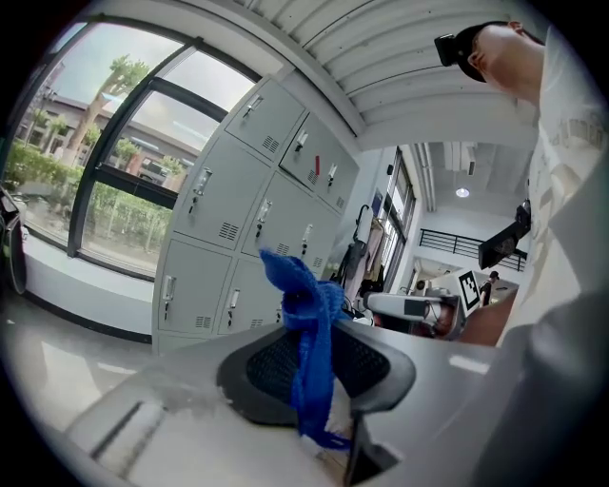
- How far does the camera sit from the spot at [346, 243]? [m] Return JSON.
- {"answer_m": 1.55}
- the depth at the spot at [268, 135]? [m] Return JSON.
- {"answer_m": 0.57}
- Guess how far the spot at [389, 272] is from the lens. [m] Return JSON.
- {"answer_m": 4.02}
